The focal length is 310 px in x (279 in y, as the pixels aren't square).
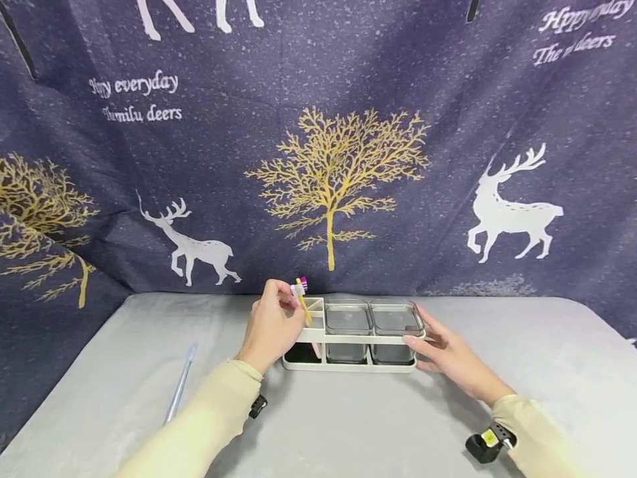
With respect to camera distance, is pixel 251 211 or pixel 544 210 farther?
pixel 544 210

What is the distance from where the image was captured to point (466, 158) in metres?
0.50

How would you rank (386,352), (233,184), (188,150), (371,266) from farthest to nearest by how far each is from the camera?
(371,266), (386,352), (233,184), (188,150)

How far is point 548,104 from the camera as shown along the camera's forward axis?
1.653ft

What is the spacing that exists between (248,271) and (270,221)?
16.2cm

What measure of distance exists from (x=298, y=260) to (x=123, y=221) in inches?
13.86

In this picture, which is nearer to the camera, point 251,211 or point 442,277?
point 251,211

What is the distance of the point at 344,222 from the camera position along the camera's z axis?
0.59 meters

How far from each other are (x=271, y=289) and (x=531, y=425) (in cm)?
34.6

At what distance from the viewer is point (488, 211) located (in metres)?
0.59

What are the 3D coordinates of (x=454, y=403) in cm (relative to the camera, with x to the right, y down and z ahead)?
(20.4, 27.6, 49.4)

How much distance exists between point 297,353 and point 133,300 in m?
0.41

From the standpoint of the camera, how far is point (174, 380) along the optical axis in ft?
1.63

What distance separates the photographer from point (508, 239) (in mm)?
626

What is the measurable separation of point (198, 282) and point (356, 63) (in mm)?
533

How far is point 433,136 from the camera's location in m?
0.49

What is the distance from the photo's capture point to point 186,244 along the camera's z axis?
1.929 ft

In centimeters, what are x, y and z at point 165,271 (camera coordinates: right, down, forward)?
(-32.1, 7.6, 62.3)

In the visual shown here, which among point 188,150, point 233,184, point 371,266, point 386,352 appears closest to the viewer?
point 188,150

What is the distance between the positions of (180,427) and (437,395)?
38.0cm

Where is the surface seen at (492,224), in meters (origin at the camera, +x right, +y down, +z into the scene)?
(0.316, -0.029, 0.607)

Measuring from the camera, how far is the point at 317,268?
25.67 inches

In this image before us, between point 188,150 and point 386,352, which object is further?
point 386,352
